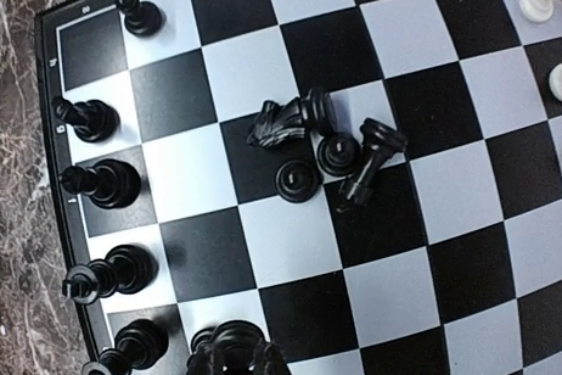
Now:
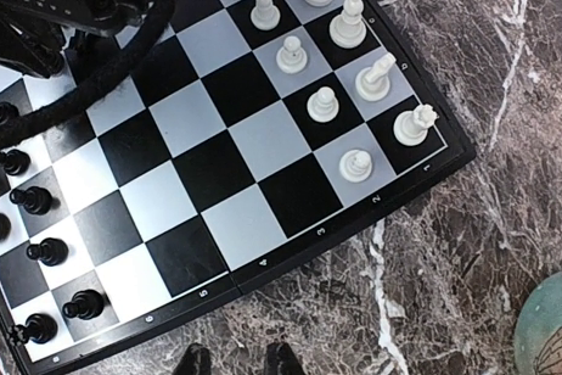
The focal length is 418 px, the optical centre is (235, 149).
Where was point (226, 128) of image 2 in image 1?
[522, 368]
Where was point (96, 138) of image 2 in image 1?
[358, 349]
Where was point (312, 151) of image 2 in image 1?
out of view
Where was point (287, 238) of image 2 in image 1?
out of view
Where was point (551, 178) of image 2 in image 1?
out of view
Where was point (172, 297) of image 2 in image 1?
out of view
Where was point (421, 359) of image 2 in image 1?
out of view
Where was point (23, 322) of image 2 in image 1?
out of view
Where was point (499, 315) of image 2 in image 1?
out of view
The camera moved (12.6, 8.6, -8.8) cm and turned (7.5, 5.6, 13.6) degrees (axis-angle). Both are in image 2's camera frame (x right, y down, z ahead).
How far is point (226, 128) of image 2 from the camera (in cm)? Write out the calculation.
Match in image 1: (522, 368)
Lens distortion: too large to triangulate
Depth by eye ≈ 21.2 cm
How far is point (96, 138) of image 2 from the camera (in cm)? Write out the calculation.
Match in image 1: (358, 349)
Lens distortion: too large to triangulate
Depth by eye ≈ 22.0 cm
